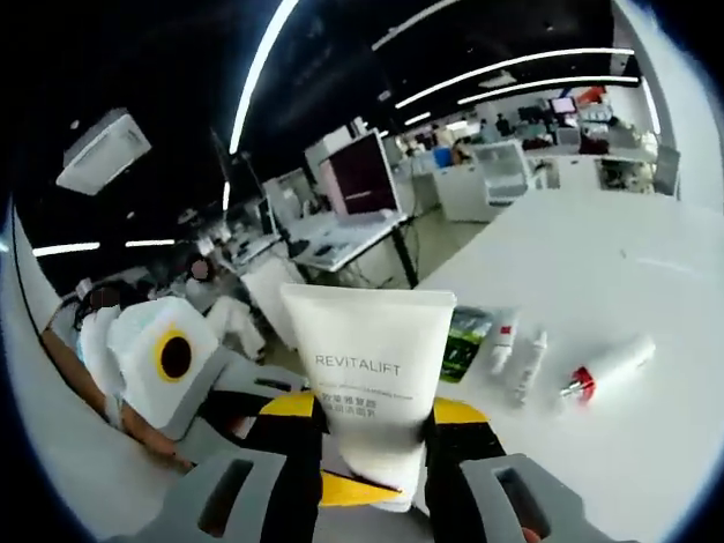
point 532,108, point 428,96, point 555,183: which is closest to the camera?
point 555,183

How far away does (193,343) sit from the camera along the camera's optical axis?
105mm

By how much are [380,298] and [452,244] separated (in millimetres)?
2520

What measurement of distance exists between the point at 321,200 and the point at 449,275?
12.937 feet

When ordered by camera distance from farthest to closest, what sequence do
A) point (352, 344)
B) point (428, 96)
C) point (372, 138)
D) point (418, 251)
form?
1. point (428, 96)
2. point (418, 251)
3. point (372, 138)
4. point (352, 344)

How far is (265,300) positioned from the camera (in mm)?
1635

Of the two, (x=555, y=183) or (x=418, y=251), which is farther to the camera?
(x=418, y=251)

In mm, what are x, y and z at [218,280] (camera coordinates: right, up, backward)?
(-1391, -66, -2088)

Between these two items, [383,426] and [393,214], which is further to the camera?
[393,214]

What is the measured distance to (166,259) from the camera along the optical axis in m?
3.338

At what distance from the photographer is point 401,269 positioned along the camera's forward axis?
235.8 cm

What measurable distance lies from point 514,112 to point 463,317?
4.933m

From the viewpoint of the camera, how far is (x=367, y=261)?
2.045 meters

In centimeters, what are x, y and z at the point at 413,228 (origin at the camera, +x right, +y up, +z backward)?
(71.2, 60.2, -329.7)

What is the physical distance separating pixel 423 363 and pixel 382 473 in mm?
73

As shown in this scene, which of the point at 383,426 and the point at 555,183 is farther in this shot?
the point at 555,183

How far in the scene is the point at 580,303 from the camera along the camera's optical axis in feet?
0.933

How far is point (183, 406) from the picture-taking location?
0.299ft

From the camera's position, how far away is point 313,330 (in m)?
0.082

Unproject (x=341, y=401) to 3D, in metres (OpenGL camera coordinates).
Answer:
(-0.008, -0.049, -0.084)

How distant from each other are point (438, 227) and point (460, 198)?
1.693 ft

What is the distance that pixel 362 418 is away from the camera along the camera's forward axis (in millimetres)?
84

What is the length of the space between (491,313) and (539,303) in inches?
3.63
